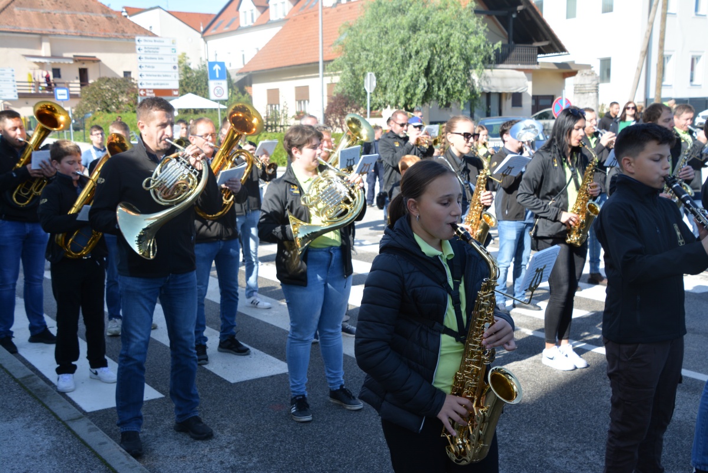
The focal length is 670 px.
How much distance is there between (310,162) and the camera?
15.8 feet

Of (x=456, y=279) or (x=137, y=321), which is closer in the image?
(x=456, y=279)

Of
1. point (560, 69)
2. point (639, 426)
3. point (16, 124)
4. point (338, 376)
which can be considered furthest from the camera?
point (560, 69)

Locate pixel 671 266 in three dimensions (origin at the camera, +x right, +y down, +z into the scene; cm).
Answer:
(145, 14, 307)

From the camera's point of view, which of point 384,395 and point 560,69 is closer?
point 384,395

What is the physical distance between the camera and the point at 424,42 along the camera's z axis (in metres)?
27.9

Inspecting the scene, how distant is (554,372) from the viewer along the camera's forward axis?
5.54 m

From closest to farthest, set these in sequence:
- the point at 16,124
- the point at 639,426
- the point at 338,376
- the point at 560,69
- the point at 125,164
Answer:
1. the point at 639,426
2. the point at 125,164
3. the point at 338,376
4. the point at 16,124
5. the point at 560,69

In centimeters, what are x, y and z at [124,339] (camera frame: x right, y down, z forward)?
(-142, 64, 415)

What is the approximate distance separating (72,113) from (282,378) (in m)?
40.8

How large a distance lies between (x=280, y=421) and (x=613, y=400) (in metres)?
2.30

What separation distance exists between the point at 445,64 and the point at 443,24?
165 cm

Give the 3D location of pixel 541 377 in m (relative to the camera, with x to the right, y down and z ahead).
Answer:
(1.52, 1.14, 5.43)

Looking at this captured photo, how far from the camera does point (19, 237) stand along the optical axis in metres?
6.09

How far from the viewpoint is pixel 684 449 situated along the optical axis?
4.19 metres

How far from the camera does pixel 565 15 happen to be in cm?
4172

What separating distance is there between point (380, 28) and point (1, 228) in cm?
2467

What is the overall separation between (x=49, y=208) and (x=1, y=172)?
1168 mm

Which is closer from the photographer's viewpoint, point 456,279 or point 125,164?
point 456,279

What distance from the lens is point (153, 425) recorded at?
4664 mm

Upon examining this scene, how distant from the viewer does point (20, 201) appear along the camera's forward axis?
5.97 meters

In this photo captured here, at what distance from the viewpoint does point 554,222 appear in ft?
18.0

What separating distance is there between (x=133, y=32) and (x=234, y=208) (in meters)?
57.6
